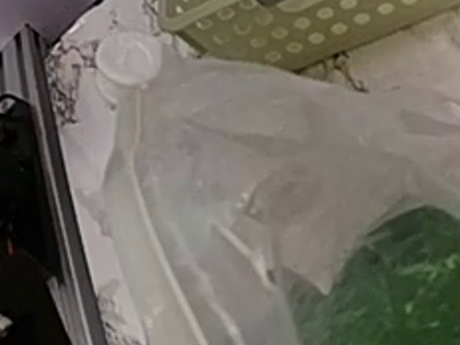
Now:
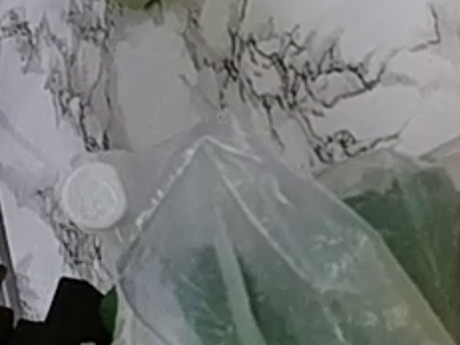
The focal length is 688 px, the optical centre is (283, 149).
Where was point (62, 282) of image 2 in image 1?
moved
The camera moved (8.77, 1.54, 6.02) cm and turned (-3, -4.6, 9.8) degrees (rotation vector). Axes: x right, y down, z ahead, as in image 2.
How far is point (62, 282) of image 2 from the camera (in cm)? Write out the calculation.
Match in image 1: it moved, so can't triangulate
Depth by eye ≈ 17.3 cm
